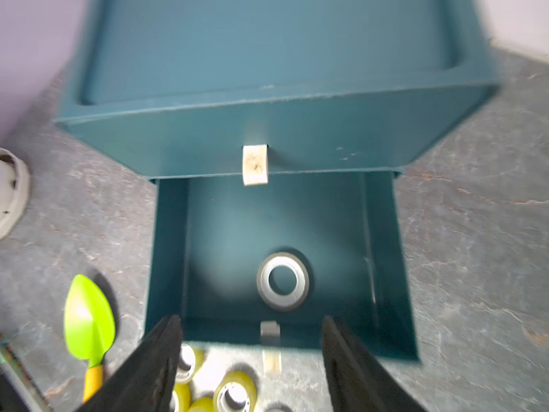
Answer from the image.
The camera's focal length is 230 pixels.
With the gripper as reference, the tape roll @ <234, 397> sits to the left.
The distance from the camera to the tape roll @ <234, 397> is twenty-seven centimetres.
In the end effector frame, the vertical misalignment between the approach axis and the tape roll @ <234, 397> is twenty-two centimetres down.
